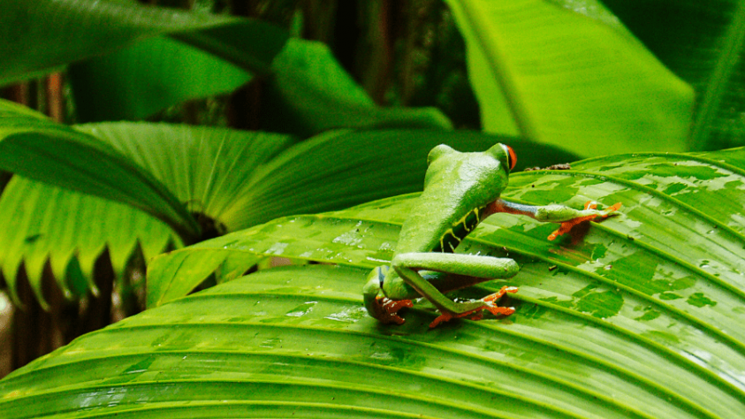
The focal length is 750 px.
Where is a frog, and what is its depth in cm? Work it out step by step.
Location: (445, 231)
Opposite edges: (371, 315), (516, 160)
Apparent span = √((516 − 371)² + (315 − 160)²) = 212 px
Real span ≈ 5.0 cm
Depth = focal length × real span / apparent span = 750 × 5.0 / 212 = 17.7 cm
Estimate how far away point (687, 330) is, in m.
0.15
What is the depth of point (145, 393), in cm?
15.3
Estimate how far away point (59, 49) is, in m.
0.24
